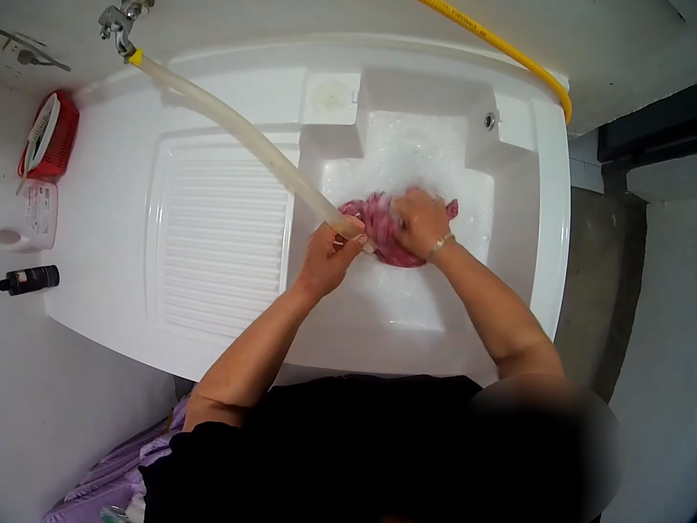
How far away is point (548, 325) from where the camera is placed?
0.405 metres

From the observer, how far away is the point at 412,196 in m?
0.465

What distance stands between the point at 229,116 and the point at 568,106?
1.856 ft

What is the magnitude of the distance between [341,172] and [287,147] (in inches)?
6.84

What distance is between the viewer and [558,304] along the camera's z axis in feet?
1.310

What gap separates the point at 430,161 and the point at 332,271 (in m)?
0.326

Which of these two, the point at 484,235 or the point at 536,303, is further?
the point at 484,235

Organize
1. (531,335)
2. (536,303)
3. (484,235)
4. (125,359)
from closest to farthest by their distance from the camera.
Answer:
1. (531,335)
2. (536,303)
3. (484,235)
4. (125,359)

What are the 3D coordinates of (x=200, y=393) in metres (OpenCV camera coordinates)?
(-0.182, 0.168, 0.305)

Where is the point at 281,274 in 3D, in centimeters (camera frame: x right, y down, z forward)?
(-10.4, 2.0, 44.4)

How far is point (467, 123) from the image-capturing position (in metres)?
0.504

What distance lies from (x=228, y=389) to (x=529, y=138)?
1.911ft

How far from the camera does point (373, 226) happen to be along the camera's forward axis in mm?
485

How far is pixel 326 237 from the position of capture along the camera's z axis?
0.379 m

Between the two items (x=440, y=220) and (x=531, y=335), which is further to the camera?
(x=440, y=220)

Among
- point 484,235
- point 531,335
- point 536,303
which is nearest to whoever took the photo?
point 531,335

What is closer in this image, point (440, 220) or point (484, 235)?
point (440, 220)

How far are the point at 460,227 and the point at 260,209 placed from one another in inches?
15.52

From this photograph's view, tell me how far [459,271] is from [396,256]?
14.2 centimetres

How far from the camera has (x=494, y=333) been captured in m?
0.342

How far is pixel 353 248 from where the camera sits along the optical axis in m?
0.384

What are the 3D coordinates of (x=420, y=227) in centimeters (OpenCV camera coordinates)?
(11.1, -5.1, 43.7)

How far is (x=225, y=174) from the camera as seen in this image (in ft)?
1.402
